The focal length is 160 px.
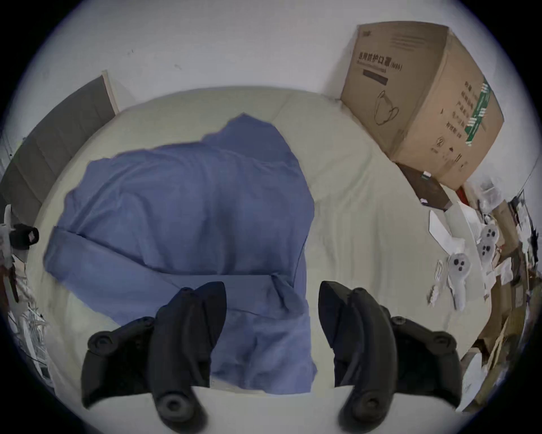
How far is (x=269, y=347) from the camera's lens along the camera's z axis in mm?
130

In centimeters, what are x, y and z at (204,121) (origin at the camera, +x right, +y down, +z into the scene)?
(-19.2, -27.6, 38.4)

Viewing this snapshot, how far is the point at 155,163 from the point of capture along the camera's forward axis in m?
0.278

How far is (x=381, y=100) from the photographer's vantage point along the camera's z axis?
0.372m

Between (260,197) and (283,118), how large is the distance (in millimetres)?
314

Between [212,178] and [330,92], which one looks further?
[330,92]

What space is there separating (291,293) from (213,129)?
1.322ft

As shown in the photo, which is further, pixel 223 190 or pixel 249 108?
pixel 249 108

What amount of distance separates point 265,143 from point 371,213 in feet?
0.848

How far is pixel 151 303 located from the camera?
0.141 meters

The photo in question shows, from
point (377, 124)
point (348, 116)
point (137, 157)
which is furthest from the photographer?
point (348, 116)

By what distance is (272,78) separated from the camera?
0.640m

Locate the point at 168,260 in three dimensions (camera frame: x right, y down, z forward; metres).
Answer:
(-0.138, 0.058, 0.184)

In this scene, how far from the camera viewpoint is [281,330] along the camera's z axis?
0.469ft

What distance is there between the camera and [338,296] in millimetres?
83

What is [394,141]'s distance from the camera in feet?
1.160

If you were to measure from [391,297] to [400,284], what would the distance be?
0.029 meters

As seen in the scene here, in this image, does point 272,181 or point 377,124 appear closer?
point 272,181

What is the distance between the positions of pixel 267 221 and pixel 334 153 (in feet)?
0.811

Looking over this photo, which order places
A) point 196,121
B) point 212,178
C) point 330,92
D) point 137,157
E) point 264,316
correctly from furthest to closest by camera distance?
point 330,92 > point 196,121 > point 137,157 > point 212,178 > point 264,316

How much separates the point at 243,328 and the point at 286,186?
214mm

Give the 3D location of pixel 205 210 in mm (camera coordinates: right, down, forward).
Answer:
(-89, -9, 206)

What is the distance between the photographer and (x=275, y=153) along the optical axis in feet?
1.020
